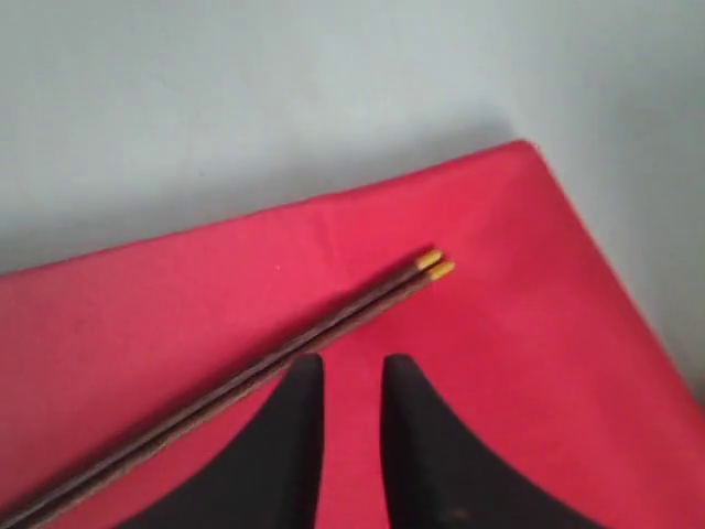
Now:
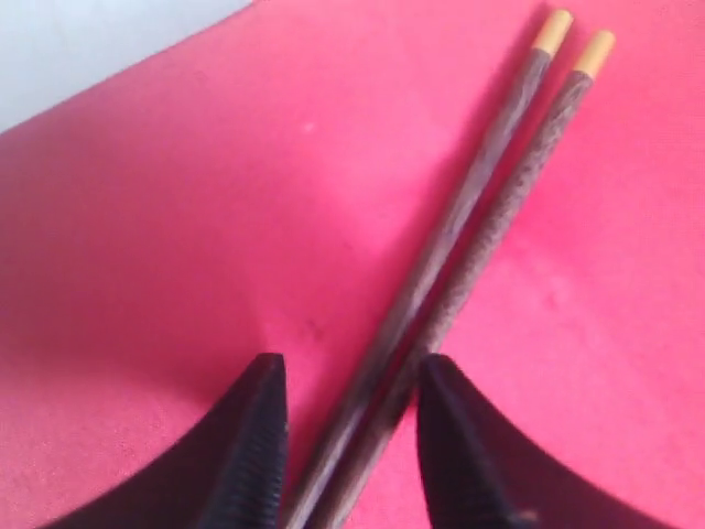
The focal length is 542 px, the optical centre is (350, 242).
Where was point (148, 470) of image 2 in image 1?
on the gripper
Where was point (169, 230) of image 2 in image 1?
[203, 300]
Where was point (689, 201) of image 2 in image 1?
[475, 354]
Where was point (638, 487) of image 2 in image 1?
hidden
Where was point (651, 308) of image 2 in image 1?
hidden
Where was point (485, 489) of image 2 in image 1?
on the gripper
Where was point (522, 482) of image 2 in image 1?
on the gripper
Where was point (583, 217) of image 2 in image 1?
[414, 347]
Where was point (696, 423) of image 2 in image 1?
hidden
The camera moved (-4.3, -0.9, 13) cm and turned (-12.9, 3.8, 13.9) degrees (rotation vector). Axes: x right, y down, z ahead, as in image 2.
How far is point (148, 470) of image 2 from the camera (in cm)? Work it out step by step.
In image 1: it moves with the camera, so can't triangulate
Depth by eye ≈ 7.3 cm
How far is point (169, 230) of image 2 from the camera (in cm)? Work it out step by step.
In image 1: (203, 300)
Lens distortion: small
With the camera's turn undone = (203, 300) rotated by (12.9, -3.8, -13.9) degrees = (169, 217)
Parallax in y = 217 − 230 = -13 px
Pixels from centre = 217 − 242 = -25 px
Depth = (focal length × move down − pixels from centre × move ahead) ÷ parallax = (542 × (-0.9) − (-25) × 13) ÷ (-13) = (-487.8 − (-325)) ÷ (-13) = -162.8 ÷ (-13) = 12.5 cm
